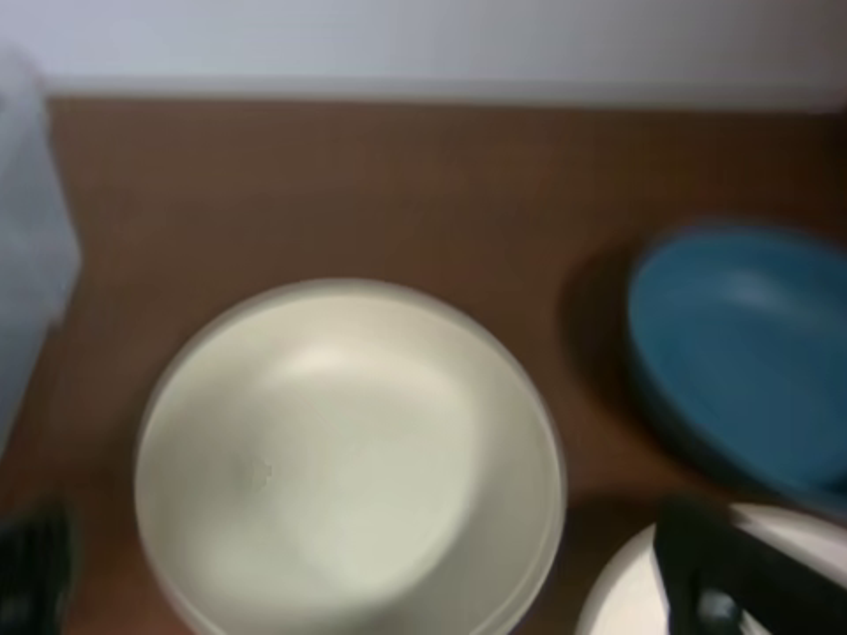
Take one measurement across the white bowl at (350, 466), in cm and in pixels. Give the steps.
True size ≈ 20.3 cm
Opposite edges: (138, 458), (562, 458)
Size in pixels = 562 - 138 = 424 px
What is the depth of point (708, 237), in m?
0.391
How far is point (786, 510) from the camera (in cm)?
31.5
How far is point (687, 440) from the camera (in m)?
0.311
